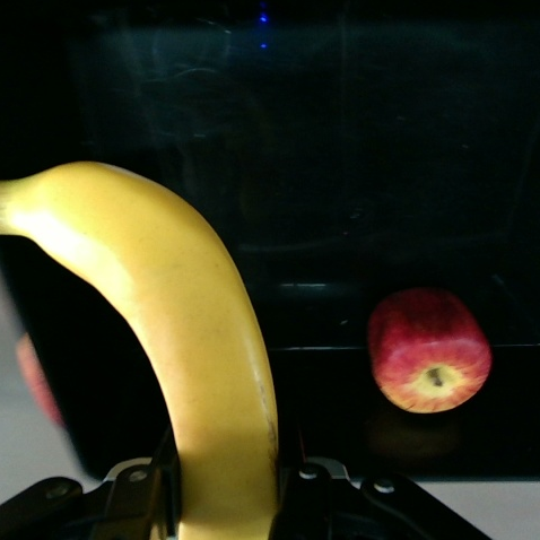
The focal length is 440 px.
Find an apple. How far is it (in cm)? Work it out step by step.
Pixel: (429, 348)
Endpoints: (419, 288), (440, 412)
Span in pixels = √((440 − 419)² + (412 − 288)²) = 126 px
Actual span ≈ 7.6 cm
Depth = focal length × actual span / span in pixels = 440 × 7.6 / 126 = 26.5 cm
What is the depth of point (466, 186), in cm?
25.4
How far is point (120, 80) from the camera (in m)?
0.226
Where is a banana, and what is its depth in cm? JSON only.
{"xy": [107, 223], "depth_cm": 11.0}
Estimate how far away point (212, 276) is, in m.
0.114
